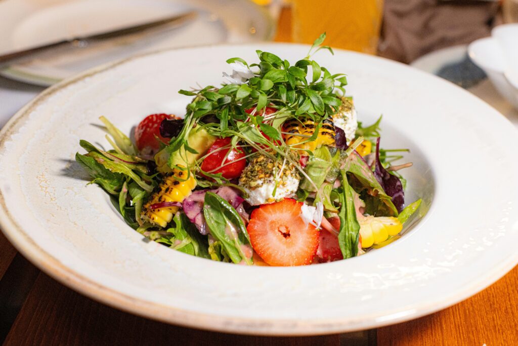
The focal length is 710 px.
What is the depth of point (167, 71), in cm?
44.7
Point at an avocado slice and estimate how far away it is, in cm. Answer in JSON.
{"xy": [182, 154], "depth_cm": 35.5}
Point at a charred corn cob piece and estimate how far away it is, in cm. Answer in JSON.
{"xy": [168, 194], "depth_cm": 34.9}
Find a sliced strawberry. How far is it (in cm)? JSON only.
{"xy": [283, 234], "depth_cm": 34.2}
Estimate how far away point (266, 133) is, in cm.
34.4
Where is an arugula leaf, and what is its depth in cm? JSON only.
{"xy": [347, 221], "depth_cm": 34.7}
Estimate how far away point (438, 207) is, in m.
0.345
